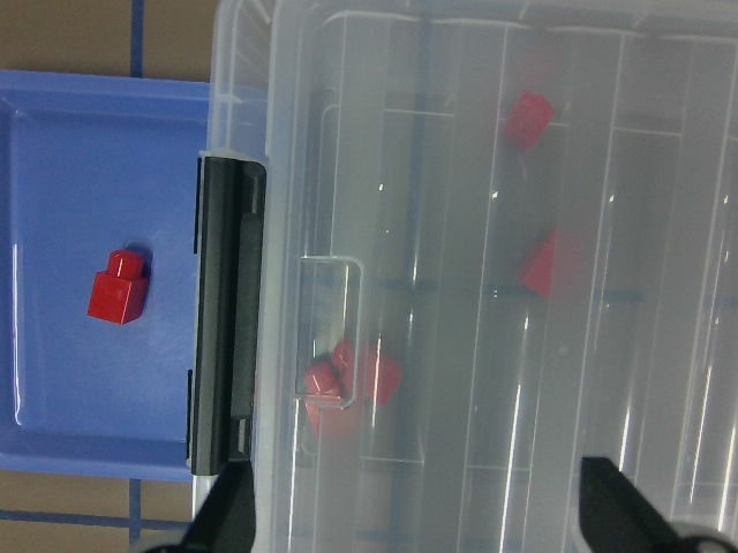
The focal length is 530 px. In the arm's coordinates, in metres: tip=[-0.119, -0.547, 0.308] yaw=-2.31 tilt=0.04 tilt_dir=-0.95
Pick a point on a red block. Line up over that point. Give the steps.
Red block: pixel (119, 288)
Spot straight below the gripper: (386, 317)
Error right in the image ≈ -0.217 m
Error up in the image ≈ 0.035 m
Image right, in the arm's axes = (cos(yaw), sin(yaw)) = (cos(-2.31), sin(-2.31)) = (-0.674, -0.739)
Image up, in the arm's axes = (-sin(yaw), cos(yaw)) = (0.739, -0.674)
Move = error right * image right + error up * image up = -0.217 * (-0.674, -0.739) + 0.035 * (0.739, -0.674) = (0.172, 0.137) m
Target = tip + move = (-0.119, -0.547) + (0.172, 0.137) = (0.053, -0.410) m
Length of the move = sqrt(0.172^2 + 0.137^2) = 0.220 m
Lined up already (within 0.02 m)? 0.220 >= 0.02, so no
